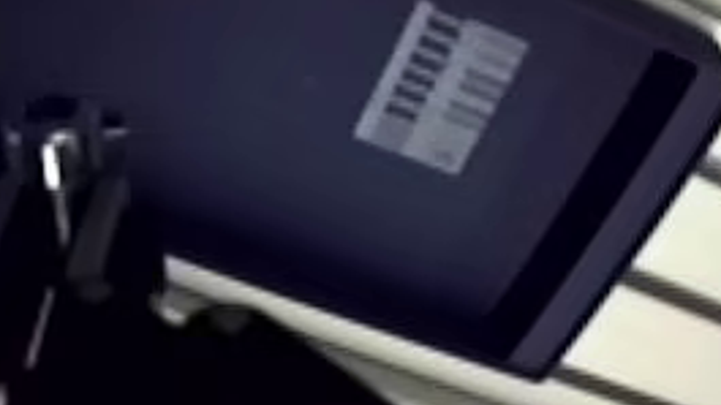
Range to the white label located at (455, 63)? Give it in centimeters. Its depth is about 30.5 centimeters.
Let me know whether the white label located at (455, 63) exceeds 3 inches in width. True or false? False.
